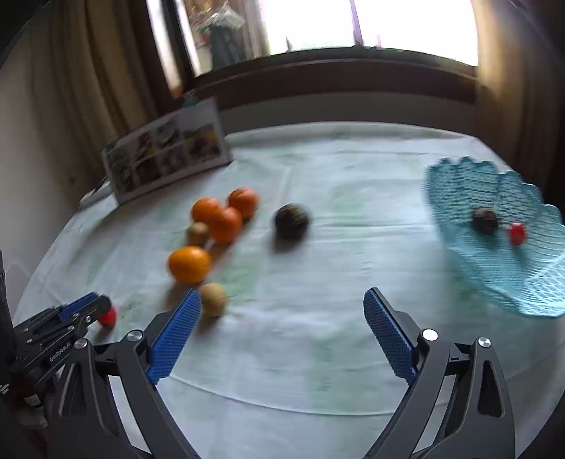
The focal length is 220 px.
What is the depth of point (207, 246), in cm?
24.2
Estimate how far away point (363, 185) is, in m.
0.27
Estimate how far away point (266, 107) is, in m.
0.67
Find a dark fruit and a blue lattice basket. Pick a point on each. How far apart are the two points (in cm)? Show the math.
Dark fruit: at (291, 219), depth ≈ 21.5 cm
Blue lattice basket: at (463, 188), depth ≈ 18.9 cm
Gap across the image ≈ 21.4 cm
Depth gap = 21.5 − 18.9 = 2.6 cm
Distance = √(gap across the image² + depth gap²) = √(21.4² + 2.6²) = 21.6 cm
